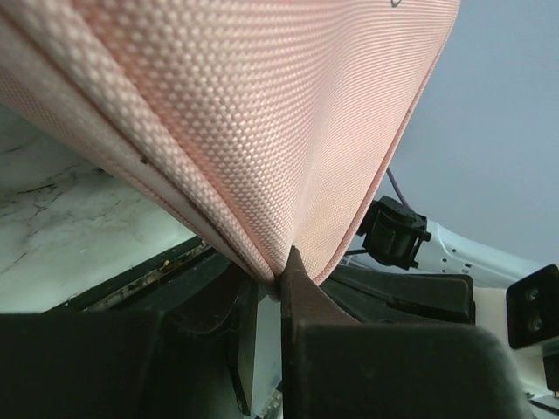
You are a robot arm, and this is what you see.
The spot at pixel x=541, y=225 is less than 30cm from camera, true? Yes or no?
No.

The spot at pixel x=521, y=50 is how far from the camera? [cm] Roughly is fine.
Estimated at 62cm.

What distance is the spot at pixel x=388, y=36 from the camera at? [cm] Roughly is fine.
15cm.

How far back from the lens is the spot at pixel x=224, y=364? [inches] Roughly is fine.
That's 2in.

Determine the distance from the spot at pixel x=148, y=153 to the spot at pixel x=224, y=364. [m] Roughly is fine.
approx 0.04m

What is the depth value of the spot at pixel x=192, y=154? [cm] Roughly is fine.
Roughly 7cm.

